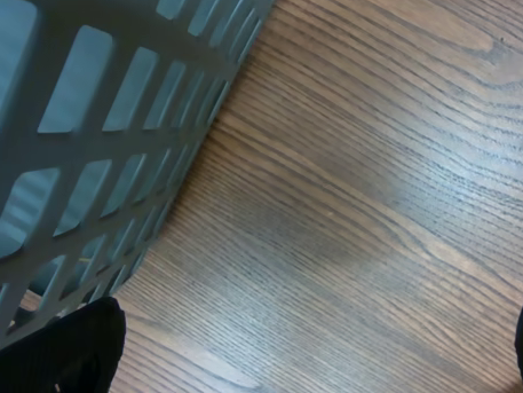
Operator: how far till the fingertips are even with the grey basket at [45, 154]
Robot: 1.2 cm
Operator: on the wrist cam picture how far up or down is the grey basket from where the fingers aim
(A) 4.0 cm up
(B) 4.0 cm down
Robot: A
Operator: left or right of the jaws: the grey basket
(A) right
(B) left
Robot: B
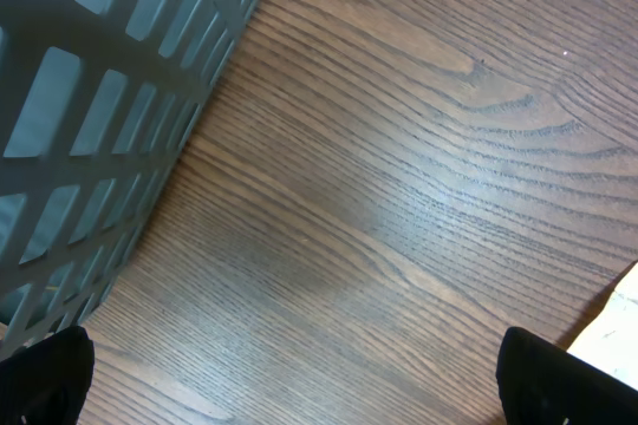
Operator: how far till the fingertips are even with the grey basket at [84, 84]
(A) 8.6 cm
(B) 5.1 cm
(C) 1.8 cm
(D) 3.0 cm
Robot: D
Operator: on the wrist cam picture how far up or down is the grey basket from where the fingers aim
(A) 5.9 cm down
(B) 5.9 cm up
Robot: B
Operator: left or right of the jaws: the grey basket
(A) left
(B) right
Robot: A
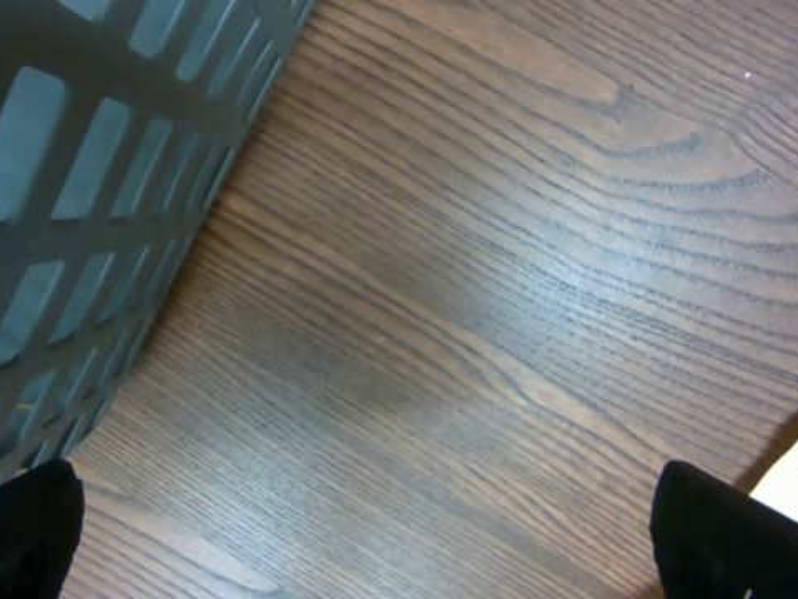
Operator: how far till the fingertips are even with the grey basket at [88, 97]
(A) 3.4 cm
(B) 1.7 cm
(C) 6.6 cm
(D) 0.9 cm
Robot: A
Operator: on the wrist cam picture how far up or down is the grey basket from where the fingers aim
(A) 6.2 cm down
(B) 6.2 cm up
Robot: B
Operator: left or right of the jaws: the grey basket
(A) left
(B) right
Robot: A
